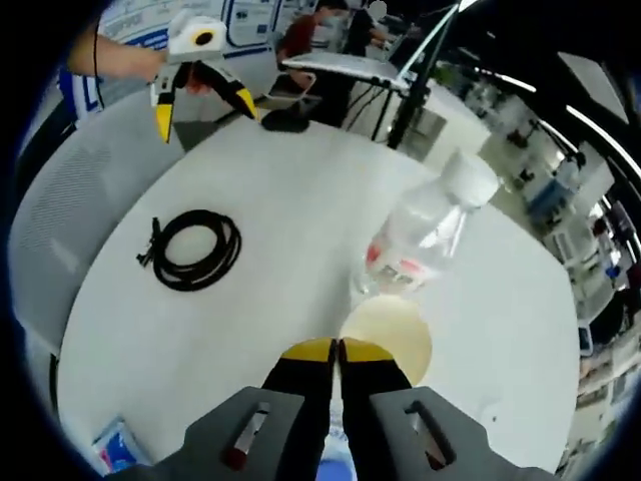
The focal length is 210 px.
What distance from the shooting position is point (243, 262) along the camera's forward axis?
0.217 metres

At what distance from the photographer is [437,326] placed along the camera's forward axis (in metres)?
0.226

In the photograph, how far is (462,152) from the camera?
0.090m

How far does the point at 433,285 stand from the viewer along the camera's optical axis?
0.259 m

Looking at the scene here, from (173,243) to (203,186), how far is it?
0.099 metres

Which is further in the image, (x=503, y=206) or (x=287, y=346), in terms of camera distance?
(x=503, y=206)

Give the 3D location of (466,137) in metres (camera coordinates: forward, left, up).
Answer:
(1.329, -1.089, 0.878)

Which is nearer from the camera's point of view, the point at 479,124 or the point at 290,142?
the point at 290,142

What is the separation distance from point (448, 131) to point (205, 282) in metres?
1.860

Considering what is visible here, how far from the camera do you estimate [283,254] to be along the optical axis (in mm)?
234

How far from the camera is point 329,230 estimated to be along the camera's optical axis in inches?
10.49

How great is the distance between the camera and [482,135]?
124.7 centimetres

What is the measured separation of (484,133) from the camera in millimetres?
1226

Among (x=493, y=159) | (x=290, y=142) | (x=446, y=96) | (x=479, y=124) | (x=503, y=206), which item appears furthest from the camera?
(x=493, y=159)

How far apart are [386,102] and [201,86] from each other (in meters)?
1.361

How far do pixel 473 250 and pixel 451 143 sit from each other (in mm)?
1590

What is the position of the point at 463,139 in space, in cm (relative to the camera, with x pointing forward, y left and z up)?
(135.4, -107.0, 86.6)
